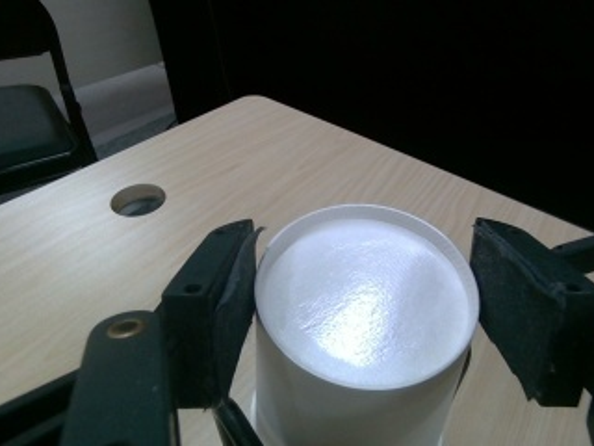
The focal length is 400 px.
[request] How far does the top cup seen at (362,307) lie from the point of view of this shot (cm)?
[reply] 9.1 cm
[request] Estimate the camera's range to the surface at (125,106). (Unit: cm)
[reply] 173.8 cm
[request] Estimate how far from the lens the surface at (539,229) is. (Unit: cm)
[reply] 38.3 cm
[request] From where this photo was taken, how far away is the surface at (147,39) (cm)?
[reply] 164.9 cm
